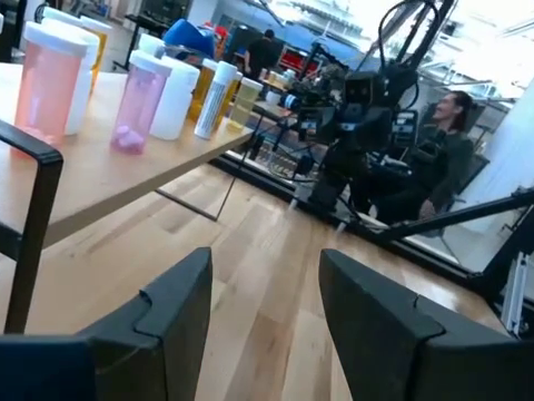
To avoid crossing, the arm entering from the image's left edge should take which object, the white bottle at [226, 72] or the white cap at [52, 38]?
the white cap

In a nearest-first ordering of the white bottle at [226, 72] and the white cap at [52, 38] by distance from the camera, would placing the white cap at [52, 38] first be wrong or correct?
correct

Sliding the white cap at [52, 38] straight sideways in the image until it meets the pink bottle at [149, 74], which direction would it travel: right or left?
right

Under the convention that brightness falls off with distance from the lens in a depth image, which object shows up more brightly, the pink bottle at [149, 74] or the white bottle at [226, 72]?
the pink bottle

